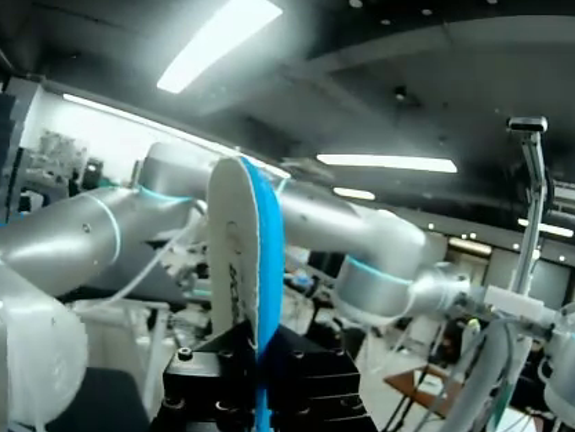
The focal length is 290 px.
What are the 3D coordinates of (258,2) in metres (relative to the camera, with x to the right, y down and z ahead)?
(-0.153, -1.402, 1.531)

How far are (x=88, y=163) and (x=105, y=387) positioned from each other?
4539 mm

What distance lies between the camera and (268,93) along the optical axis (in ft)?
12.079

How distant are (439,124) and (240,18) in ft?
8.498

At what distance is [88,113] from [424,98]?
16.224 ft

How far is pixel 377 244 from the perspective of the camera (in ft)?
1.545

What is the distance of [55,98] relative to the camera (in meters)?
3.470

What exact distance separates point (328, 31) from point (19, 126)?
4559 mm

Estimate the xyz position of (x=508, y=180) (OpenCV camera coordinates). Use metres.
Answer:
(3.368, -0.549, 3.471)

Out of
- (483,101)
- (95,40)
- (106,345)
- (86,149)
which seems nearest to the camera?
(106,345)

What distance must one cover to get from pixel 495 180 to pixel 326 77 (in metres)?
3.044

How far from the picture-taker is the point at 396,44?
6.068ft

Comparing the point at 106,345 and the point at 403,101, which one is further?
the point at 403,101

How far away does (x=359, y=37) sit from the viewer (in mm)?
2020

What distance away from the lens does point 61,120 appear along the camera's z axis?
3600mm

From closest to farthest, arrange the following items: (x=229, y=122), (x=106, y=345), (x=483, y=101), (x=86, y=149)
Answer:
(x=106, y=345), (x=483, y=101), (x=86, y=149), (x=229, y=122)

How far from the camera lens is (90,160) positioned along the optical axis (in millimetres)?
3879

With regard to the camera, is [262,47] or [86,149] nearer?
[262,47]

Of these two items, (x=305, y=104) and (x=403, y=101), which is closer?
(x=403, y=101)

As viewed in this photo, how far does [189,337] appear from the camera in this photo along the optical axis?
226.9 cm

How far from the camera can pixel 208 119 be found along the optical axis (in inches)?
182.99

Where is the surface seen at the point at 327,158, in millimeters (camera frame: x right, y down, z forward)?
(690, -984, 4887)

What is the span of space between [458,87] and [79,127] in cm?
535.3
